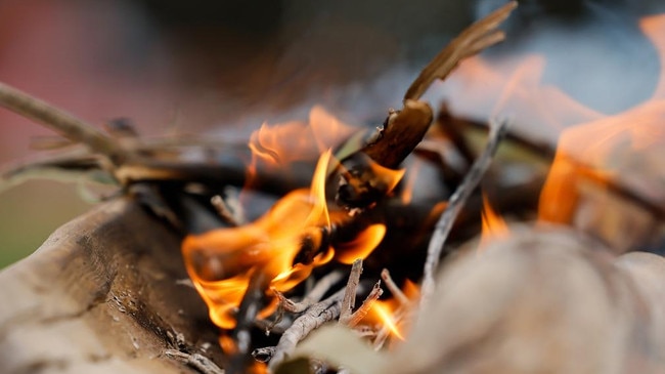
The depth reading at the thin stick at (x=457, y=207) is 0.43m.
